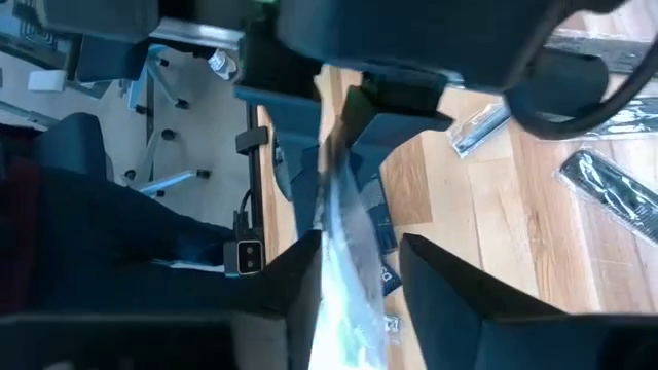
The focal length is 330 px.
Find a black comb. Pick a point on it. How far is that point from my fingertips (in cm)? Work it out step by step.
Where the fingertips would meet: pixel (361, 243), depth ≈ 10.9 cm
Black comb: pixel (624, 196), depth ≈ 28.5 cm
Forward = object depth - fingertip depth = 28.5 - 10.9 = 17.6 cm
Right of the fingertips ≈ 24.5 cm
Down from the fingertips ≈ -1.0 cm
Total distance = sqrt(forward^2 + right^2 + down^2) = sqrt(17.6^2 + 24.5^2 + (-1.0)^2) = 30.2 cm
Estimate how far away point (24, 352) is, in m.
0.04
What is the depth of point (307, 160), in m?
0.13
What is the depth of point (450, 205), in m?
0.35
